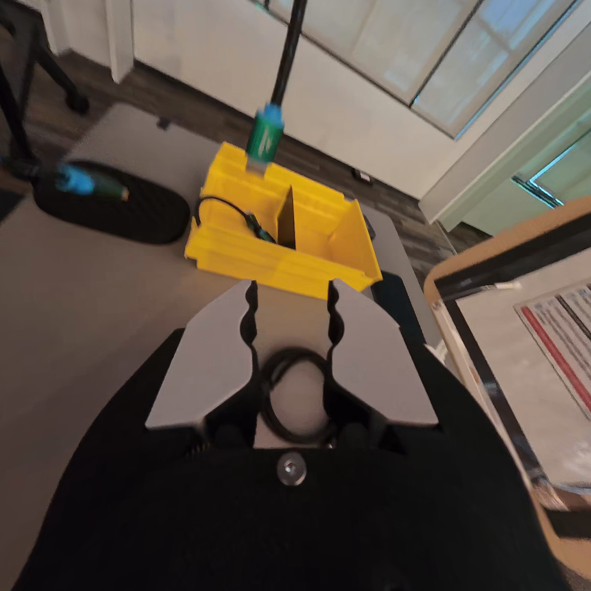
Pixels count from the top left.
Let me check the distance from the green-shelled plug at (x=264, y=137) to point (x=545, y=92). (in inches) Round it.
Estimated: 141 inches.

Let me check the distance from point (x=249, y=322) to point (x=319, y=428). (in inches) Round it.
Estimated: 11 inches.

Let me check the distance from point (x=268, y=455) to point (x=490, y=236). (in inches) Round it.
Estimated: 206 inches.

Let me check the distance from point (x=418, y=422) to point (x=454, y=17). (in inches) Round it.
Estimated: 131 inches.

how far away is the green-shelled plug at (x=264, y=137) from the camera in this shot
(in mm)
169 millimetres or so.

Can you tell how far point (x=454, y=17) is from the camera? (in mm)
It's roughly 2060 millimetres from the lens.

